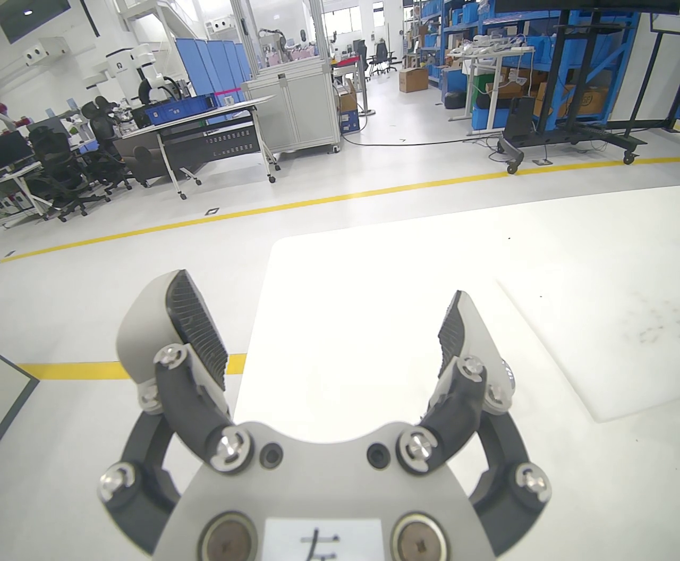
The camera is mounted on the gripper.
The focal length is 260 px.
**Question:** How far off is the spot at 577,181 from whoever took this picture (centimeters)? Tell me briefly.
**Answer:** In camera coordinates, the spot at 577,181 has a depth of 174 cm.

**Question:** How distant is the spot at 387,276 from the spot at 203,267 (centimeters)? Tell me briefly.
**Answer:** The straight-line distance between the spot at 203,267 and the spot at 387,276 is 163 cm.

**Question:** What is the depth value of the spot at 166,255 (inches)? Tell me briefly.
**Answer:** The spot at 166,255 is at a depth of 74 in.

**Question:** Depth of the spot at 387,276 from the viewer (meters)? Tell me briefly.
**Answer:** The z-distance from the camera to the spot at 387,276 is 0.39 m.

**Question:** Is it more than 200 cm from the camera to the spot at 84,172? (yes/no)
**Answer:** Yes

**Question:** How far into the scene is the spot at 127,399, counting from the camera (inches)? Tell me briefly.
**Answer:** The spot at 127,399 appears at a camera distance of 42 in.

